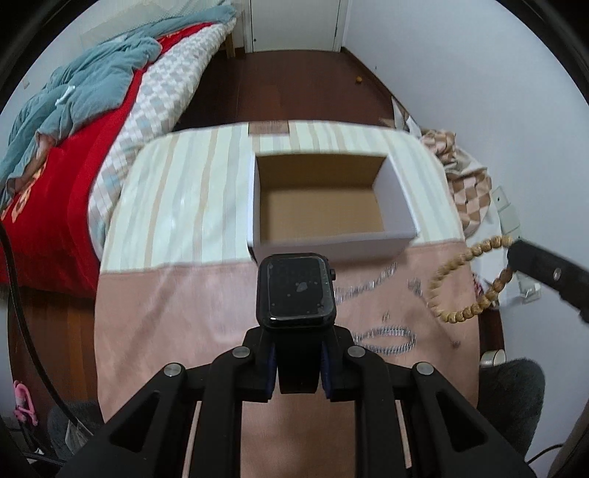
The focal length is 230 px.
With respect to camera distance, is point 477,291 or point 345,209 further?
point 477,291

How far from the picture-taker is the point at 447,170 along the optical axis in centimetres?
62.4

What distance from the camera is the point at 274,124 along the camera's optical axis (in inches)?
14.66

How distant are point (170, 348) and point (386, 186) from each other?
346 mm

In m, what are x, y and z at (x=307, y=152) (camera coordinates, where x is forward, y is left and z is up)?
(0.258, -0.014, 0.119)

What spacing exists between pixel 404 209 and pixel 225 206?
0.23 meters

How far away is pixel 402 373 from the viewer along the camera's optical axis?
0.07 m

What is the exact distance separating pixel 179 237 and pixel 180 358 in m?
0.16

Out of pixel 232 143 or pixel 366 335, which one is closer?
pixel 366 335

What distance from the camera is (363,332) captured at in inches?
9.67

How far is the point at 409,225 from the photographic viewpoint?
0.23 m

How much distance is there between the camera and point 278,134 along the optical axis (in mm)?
362

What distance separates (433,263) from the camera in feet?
0.93

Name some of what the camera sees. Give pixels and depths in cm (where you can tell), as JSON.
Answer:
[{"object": "bracelet", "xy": [466, 281]}, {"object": "bed", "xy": [74, 147]}, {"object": "open white cardboard box", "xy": [399, 206], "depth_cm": 25.0}, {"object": "pink cloth", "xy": [166, 313], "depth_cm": 23.9}, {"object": "black smartwatch", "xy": [296, 289], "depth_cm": 9.4}, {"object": "striped cloth", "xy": [184, 191], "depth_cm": 30.7}]

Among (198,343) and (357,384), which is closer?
(357,384)

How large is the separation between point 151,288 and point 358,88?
5.539 feet

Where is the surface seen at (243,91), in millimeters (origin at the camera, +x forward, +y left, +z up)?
(1170, 343, 1031)

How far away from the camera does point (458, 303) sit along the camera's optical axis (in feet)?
0.86
